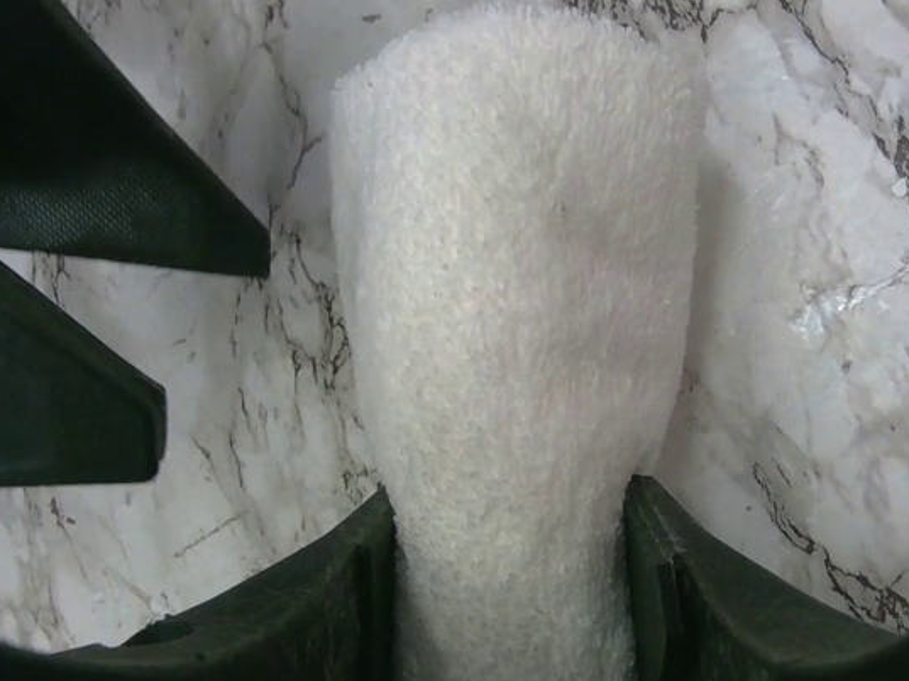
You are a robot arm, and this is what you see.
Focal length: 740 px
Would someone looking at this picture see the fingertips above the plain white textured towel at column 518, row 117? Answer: no
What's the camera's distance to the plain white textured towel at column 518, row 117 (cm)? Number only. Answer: 11.7
